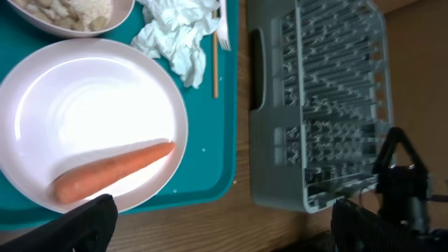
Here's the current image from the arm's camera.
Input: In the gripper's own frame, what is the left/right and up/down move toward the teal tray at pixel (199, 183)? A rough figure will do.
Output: left by 4 centimeters, then down by 15 centimeters
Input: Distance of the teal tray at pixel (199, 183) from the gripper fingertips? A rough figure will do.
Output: 25 centimeters
